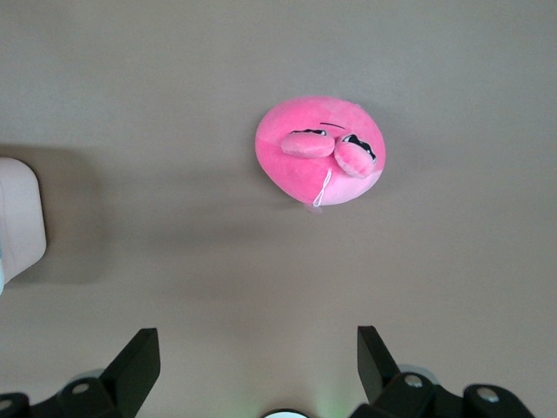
(1) So how far away from us is point (300, 387) in this picture? Roughly is fine. Spell it out.
Solution: sixty-nine centimetres
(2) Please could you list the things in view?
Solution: A pink plush toy, part of a white rounded object, black gripper fingers and part of a round pale object at the bottom edge are on or above a grey surface.
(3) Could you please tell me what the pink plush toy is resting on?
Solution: A plain grey surface
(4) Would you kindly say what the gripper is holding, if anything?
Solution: Nothing
